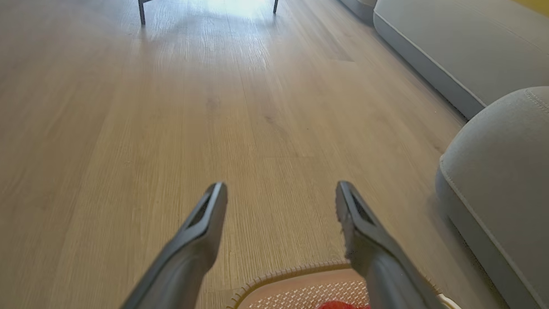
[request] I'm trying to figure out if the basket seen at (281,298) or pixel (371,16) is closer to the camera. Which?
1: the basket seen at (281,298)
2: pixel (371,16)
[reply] 1: the basket seen at (281,298)
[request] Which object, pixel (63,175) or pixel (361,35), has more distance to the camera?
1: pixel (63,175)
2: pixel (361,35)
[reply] 2: pixel (361,35)
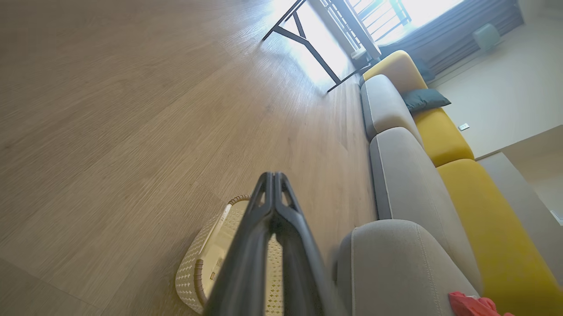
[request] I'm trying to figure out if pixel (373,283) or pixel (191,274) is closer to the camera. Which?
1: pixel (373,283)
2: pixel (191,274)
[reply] 2: pixel (191,274)
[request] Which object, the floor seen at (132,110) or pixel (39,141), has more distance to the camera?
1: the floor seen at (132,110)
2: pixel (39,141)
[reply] 1: the floor seen at (132,110)
